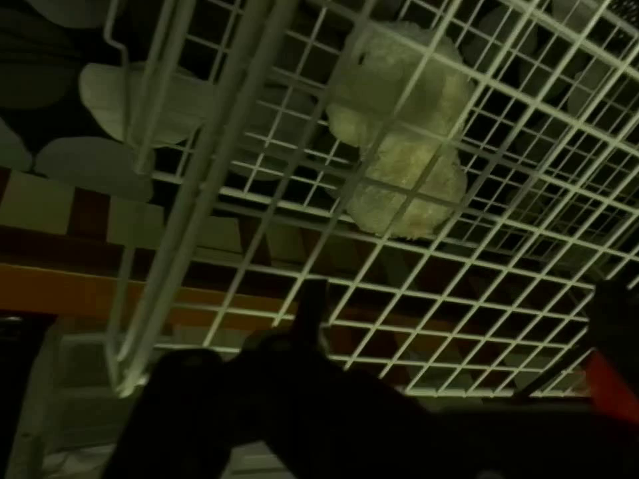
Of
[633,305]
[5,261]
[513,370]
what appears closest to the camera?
[633,305]

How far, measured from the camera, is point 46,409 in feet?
4.755

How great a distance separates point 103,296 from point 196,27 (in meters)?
0.269

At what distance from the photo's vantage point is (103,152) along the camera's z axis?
1.762ft

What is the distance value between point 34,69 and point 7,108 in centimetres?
5.2

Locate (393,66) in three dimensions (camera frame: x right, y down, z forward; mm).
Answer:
(47, -109, 305)

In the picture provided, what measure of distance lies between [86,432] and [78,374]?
194 mm

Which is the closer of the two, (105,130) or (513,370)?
(513,370)

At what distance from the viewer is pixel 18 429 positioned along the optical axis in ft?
4.620

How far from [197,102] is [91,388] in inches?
50.93

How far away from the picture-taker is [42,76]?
48.7cm

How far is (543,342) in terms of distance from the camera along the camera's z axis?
320 mm

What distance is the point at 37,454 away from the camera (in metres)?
1.383

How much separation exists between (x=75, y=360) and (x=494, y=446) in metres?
1.720

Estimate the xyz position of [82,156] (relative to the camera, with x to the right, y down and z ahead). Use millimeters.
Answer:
(-247, -87, 540)

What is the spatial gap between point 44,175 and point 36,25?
16.8 centimetres

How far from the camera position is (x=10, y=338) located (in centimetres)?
158.0

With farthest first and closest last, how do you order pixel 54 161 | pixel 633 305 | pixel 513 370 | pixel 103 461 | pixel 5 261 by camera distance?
1. pixel 103 461
2. pixel 54 161
3. pixel 5 261
4. pixel 513 370
5. pixel 633 305

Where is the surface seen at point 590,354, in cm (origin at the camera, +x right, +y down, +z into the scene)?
(20.7, 8.8, 35.6)

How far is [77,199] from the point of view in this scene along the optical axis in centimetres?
57.0

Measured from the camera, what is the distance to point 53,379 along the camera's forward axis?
151.0 cm

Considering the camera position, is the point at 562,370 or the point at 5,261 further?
the point at 5,261

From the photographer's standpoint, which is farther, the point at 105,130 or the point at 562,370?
the point at 105,130
